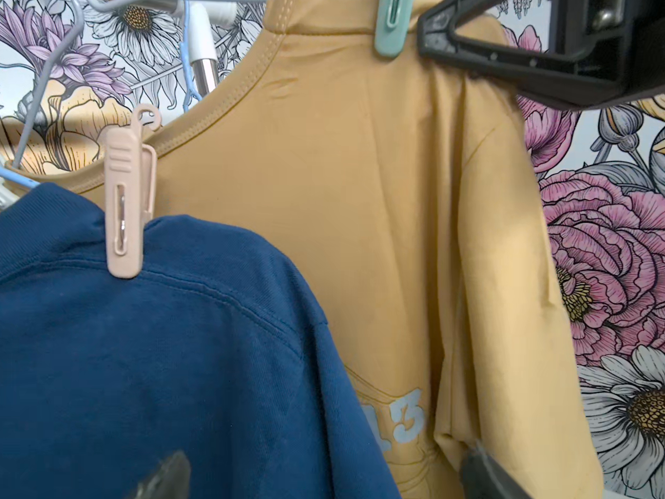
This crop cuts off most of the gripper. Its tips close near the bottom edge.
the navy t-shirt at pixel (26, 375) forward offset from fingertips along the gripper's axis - 6.1 cm
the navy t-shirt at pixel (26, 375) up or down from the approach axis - down
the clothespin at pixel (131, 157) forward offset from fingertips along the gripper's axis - 8.7 cm
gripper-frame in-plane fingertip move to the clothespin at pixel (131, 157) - 8.1 cm left / 6.1 cm up
